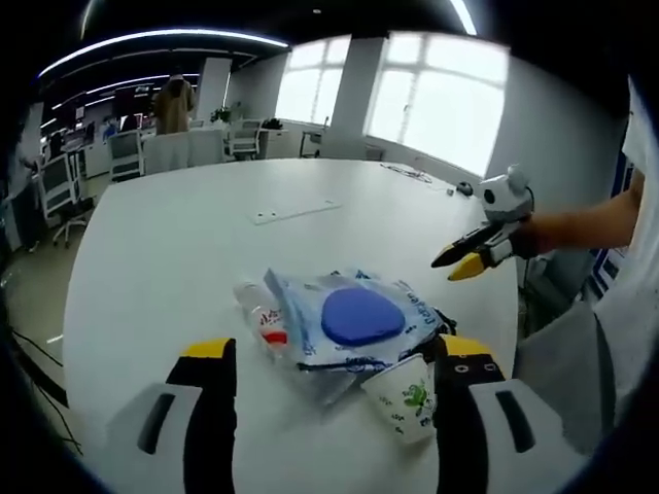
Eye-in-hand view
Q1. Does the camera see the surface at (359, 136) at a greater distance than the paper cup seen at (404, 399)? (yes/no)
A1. yes

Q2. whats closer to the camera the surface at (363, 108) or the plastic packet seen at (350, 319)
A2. the plastic packet seen at (350, 319)

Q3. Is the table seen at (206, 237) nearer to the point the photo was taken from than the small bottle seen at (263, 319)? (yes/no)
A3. no

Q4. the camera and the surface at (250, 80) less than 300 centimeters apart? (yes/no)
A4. no

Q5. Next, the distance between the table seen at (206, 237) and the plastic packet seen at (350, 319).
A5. about 32.6 centimeters

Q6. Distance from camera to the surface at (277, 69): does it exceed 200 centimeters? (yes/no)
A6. yes

